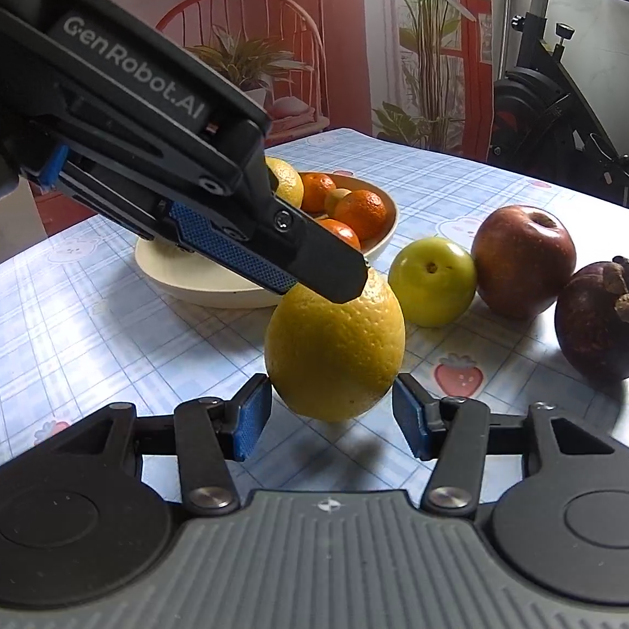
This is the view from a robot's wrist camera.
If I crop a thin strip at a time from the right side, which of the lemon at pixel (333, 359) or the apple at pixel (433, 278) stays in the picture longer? the lemon
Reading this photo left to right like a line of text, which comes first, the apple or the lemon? the lemon
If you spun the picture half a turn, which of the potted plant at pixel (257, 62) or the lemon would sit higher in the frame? the lemon
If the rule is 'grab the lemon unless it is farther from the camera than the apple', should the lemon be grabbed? yes
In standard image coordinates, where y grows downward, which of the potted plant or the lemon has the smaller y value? the potted plant
